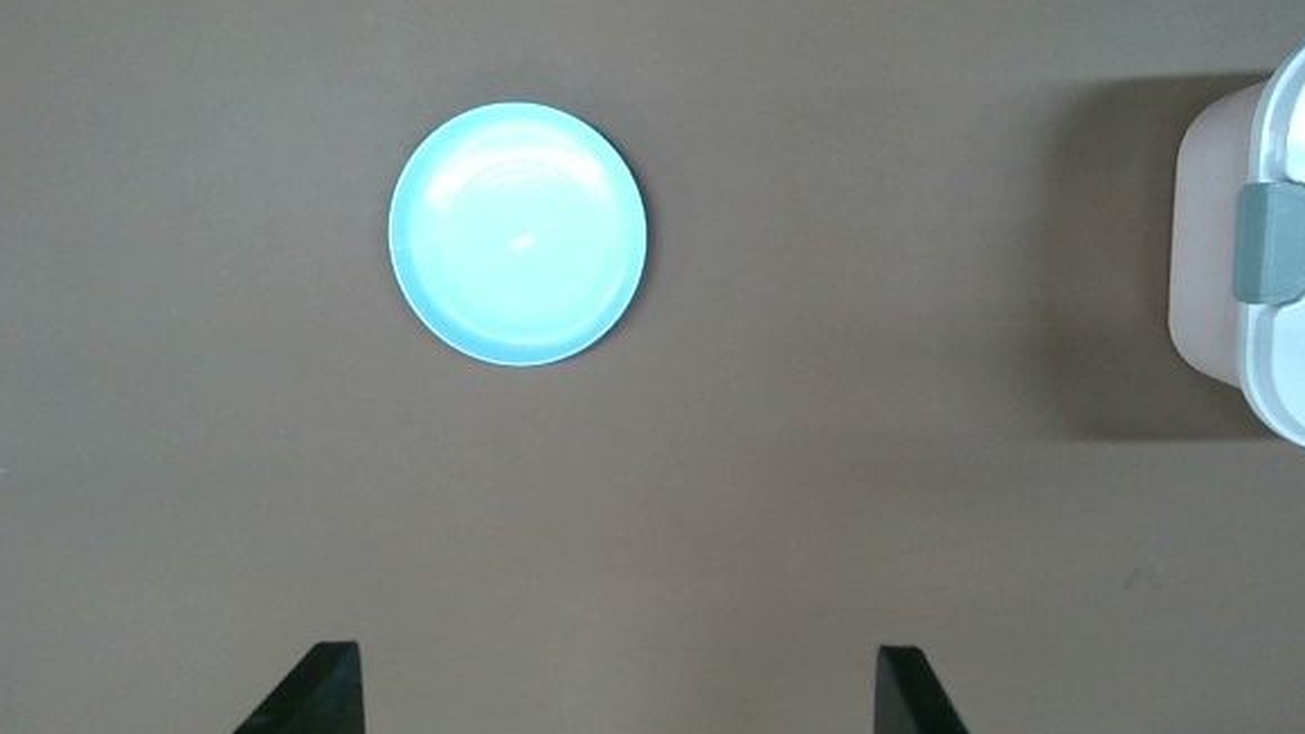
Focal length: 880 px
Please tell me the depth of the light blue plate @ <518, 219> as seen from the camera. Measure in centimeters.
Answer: 63.0
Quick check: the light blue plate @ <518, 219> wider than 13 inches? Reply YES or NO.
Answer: NO
